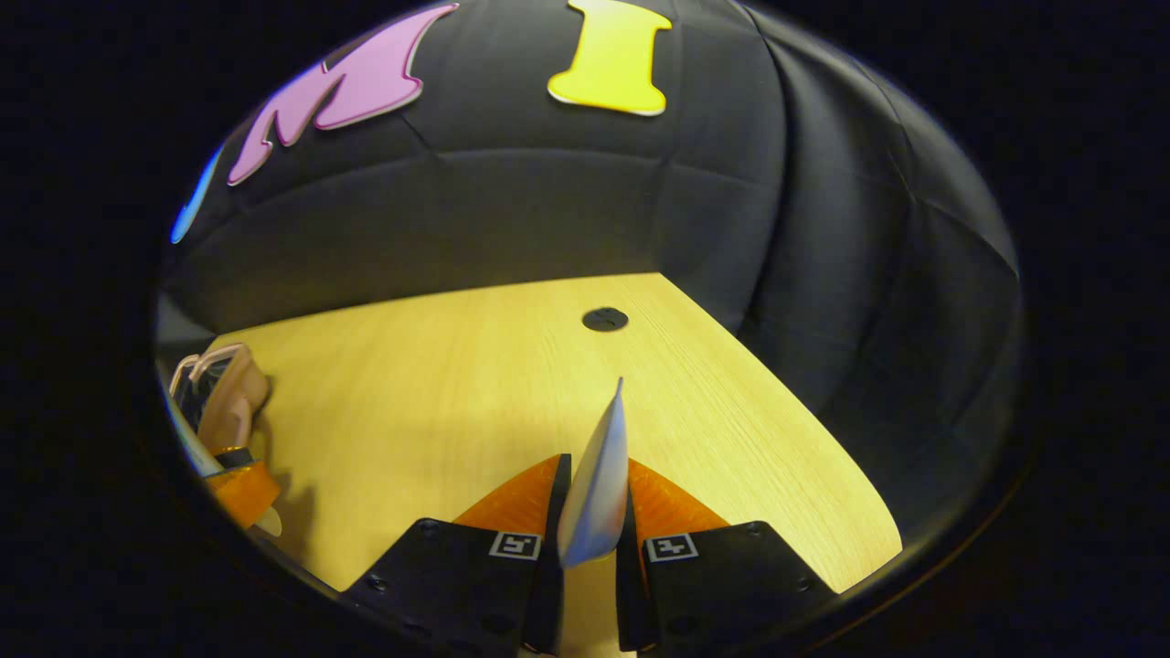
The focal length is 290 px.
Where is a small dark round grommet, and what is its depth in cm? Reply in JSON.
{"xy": [604, 319], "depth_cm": 34.8}
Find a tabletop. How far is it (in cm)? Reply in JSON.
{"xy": [439, 384], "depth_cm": 24.8}
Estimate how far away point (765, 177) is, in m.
0.373
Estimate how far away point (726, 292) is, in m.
0.514
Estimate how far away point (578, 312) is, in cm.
36.3
